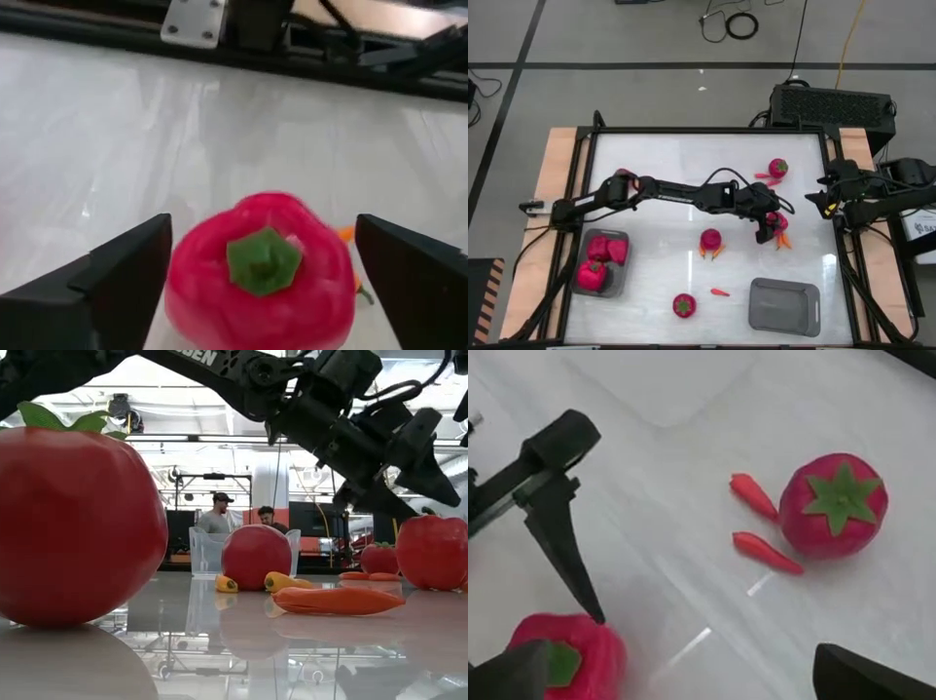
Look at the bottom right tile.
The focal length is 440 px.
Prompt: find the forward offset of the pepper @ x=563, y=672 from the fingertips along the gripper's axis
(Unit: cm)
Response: approximately 12.1 cm

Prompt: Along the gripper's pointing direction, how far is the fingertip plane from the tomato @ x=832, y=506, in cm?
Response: approximately 17.1 cm

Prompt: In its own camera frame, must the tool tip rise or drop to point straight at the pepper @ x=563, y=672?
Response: down

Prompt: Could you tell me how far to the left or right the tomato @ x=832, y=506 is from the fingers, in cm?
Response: 10.3 cm to the right

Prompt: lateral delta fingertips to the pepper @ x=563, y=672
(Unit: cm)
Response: 5.7 cm to the left

